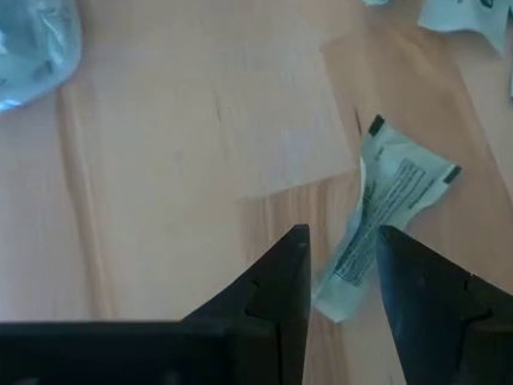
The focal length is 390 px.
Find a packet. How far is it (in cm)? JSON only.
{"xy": [407, 175], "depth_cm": 12.2}
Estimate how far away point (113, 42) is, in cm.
14.9
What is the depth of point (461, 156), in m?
0.125
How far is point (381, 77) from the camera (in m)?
0.133
